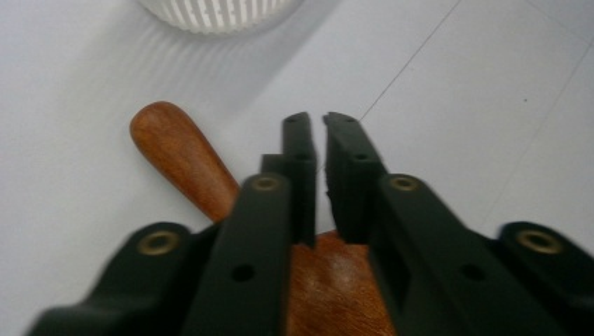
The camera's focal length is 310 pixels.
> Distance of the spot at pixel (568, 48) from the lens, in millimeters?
213 millimeters
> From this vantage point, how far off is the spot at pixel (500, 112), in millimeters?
194 millimeters
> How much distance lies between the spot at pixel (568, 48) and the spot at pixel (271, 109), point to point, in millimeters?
215 millimeters
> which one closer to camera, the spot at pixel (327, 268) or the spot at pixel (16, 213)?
the spot at pixel (327, 268)
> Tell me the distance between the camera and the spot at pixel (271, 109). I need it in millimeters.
178 millimeters
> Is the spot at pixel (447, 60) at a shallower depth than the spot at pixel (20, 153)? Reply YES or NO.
NO
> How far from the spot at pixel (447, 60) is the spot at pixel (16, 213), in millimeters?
262 millimeters
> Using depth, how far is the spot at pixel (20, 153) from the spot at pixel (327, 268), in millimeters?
168 millimeters
